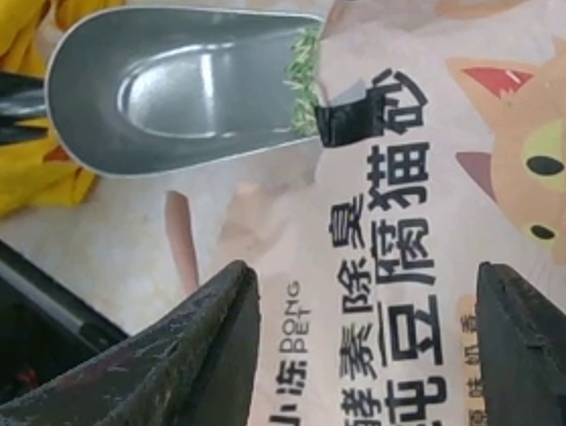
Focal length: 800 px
Input: The surface at (124, 287) or the surface at (15, 98), farther from camera?
Output: the surface at (124, 287)
Input: The surface at (232, 408) or the surface at (90, 260), farther from camera?
Output: the surface at (90, 260)
Input: The surface at (402, 31) or the surface at (222, 258), farther from camera?
Output: the surface at (222, 258)
Input: What depth would a depth sensor at the camera report for the surface at (65, 250)? Use inches.
Output: approximately 24 inches
Input: Report the point-to-point distance between the surface at (232, 408) and the surface at (15, 98). Use inches.
Output: approximately 12 inches
